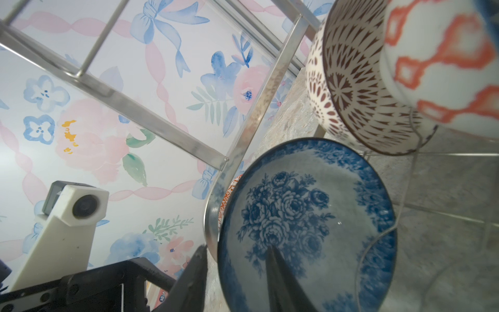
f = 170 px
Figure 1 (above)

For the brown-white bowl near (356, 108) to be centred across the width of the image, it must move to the left.
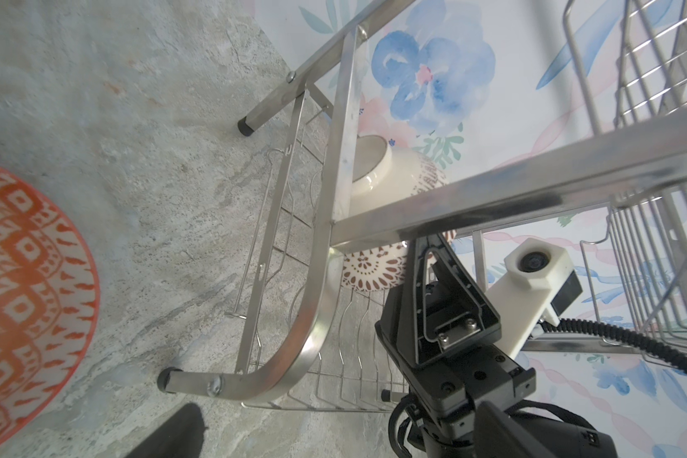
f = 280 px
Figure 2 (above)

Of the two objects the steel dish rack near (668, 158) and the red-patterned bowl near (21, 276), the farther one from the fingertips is the red-patterned bowl.
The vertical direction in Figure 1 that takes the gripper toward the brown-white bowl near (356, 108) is up.
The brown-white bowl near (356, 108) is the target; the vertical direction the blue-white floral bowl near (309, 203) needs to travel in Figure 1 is up.
